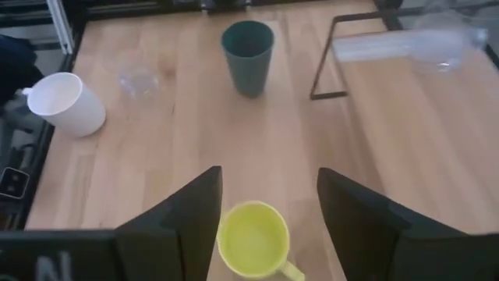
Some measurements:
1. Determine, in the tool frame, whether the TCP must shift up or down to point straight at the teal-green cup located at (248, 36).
up
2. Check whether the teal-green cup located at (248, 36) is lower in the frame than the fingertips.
no
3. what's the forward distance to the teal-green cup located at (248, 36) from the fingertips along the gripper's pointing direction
383 millimeters
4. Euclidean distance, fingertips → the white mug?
428 millimeters
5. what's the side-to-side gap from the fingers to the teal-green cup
left by 13 millimeters
